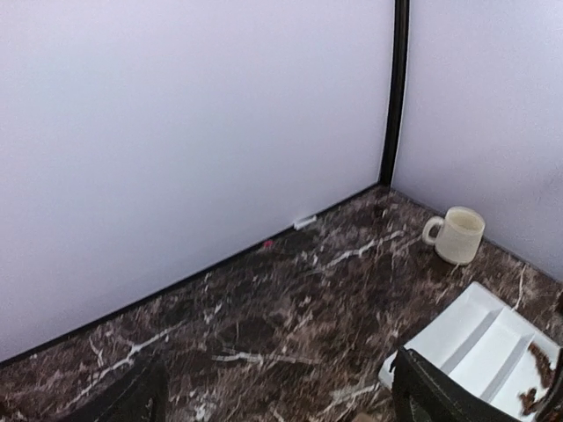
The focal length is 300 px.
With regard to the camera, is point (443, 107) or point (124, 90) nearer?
point (124, 90)

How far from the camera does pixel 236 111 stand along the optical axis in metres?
0.508

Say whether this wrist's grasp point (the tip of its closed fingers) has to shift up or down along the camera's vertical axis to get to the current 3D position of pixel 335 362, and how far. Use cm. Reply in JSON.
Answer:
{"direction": "down", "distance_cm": 17.2}

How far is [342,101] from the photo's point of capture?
0.660 metres

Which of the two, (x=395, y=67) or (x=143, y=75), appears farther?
(x=395, y=67)

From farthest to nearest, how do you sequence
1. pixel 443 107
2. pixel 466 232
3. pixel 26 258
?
pixel 443 107, pixel 466 232, pixel 26 258

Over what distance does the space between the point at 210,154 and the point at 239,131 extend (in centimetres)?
6.8

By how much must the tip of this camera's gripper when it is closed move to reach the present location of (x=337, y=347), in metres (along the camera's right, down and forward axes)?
(0.096, 0.157, 0.340)

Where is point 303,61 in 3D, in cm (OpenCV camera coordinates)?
(5.7, -29.7, 54.5)

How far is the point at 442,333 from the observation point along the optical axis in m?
0.424

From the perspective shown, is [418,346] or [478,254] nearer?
[418,346]

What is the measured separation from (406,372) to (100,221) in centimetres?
47.9

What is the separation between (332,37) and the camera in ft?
1.838

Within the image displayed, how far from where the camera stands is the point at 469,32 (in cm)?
52.4

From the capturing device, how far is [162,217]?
50.6cm

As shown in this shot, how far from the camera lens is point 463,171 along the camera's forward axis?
691 millimetres

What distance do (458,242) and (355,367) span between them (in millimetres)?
337

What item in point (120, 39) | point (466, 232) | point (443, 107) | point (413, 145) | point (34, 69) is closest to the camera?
point (34, 69)

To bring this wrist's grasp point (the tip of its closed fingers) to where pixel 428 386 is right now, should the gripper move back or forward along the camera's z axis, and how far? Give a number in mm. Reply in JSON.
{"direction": "back", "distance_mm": 24}

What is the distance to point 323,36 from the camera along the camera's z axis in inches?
21.40

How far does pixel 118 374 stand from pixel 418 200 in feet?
2.869

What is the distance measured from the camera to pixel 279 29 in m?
0.480

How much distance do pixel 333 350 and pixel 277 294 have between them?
149 millimetres

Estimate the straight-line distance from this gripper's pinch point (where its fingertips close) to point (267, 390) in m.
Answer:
0.347

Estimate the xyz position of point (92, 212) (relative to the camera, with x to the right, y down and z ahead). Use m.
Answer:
(-0.287, 0.000, 0.419)

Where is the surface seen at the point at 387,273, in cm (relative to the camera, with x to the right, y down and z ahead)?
(22.4, 12.1, 56.0)

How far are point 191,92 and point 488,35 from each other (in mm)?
665
